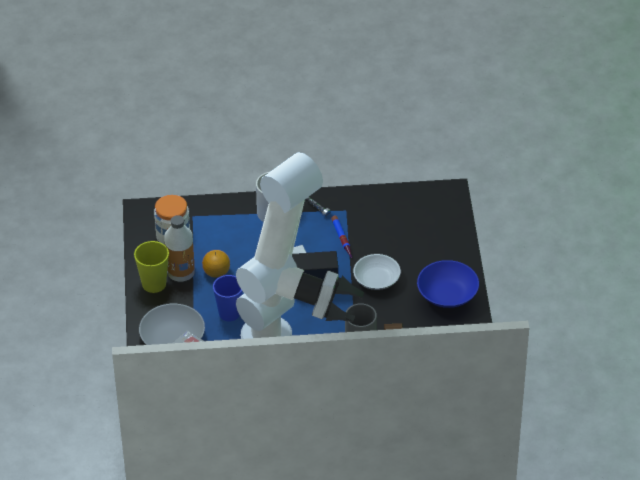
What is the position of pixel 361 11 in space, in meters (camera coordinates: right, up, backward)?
(0.125, 0.687, -6.966)

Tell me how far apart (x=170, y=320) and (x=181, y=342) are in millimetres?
328

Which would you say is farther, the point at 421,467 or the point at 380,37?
the point at 380,37

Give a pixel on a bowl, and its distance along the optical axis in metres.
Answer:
(448,283), 5.351 metres

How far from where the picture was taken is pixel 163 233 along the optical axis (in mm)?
5410

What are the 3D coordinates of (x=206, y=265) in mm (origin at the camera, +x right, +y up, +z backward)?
(-262, -59, -5339)

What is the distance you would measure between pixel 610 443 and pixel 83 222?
62.44 inches

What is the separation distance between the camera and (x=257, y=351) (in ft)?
15.498

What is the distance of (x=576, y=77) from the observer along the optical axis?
22.159 feet

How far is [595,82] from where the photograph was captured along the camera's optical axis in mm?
6738

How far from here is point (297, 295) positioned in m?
4.835

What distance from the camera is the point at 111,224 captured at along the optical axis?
20.846 ft

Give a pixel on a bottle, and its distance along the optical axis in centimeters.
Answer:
[179,250], 529.1 centimeters

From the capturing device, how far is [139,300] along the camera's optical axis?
5.327m

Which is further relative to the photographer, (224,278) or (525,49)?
(525,49)

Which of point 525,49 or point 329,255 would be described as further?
point 525,49

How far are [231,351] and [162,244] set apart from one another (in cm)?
65.5

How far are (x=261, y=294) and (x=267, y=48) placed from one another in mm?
2144

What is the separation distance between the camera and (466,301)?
17.275ft
